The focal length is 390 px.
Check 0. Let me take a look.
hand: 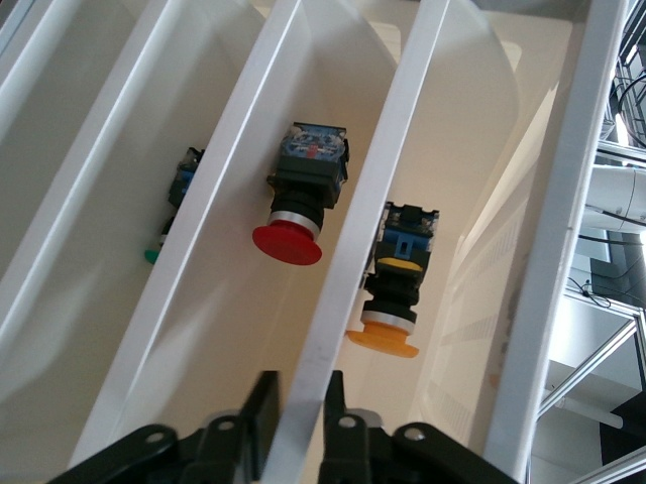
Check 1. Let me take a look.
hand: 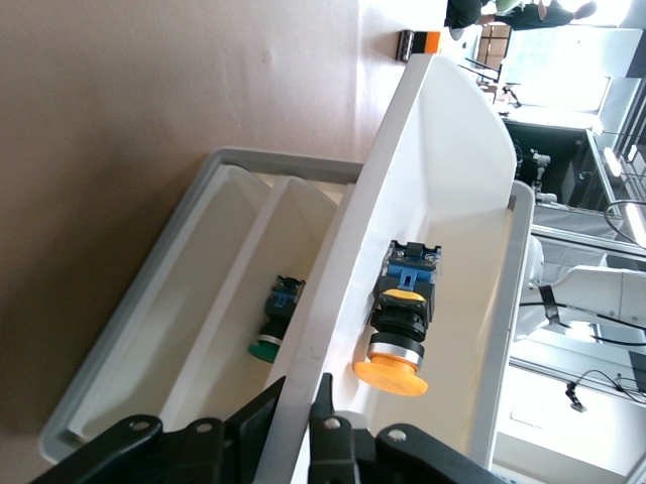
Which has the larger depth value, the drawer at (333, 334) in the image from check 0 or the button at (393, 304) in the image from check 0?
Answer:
The button lies farther out.
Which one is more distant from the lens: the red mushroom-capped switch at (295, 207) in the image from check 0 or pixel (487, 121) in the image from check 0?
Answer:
I'd go with pixel (487, 121) in the image from check 0.
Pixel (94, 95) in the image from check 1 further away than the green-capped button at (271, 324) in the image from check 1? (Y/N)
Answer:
N.
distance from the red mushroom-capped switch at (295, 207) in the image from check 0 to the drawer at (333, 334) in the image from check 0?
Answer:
82 mm
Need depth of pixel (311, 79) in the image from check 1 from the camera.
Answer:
I'd estimate 536 mm.
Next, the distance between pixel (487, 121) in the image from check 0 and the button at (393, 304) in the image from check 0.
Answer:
I'd say 132 mm.
